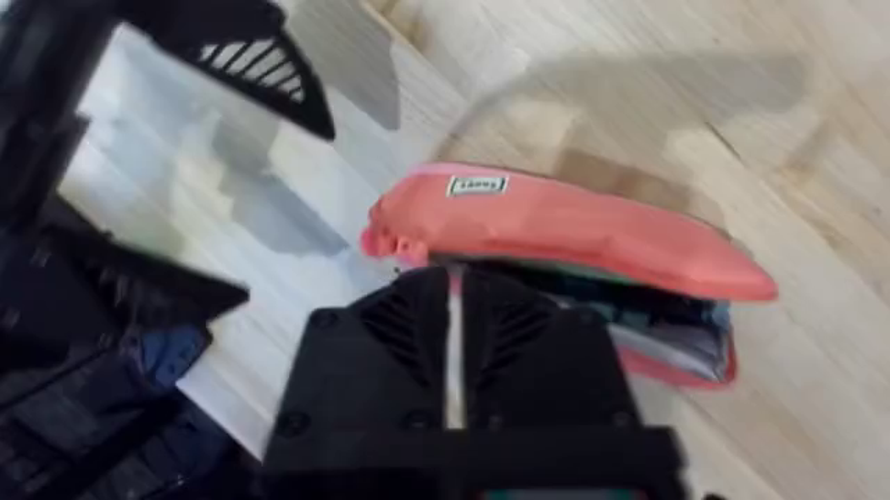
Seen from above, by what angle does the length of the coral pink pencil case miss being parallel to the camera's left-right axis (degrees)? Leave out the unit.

15

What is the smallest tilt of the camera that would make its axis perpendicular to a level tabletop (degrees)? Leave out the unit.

22

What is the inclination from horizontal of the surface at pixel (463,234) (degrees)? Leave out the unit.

65

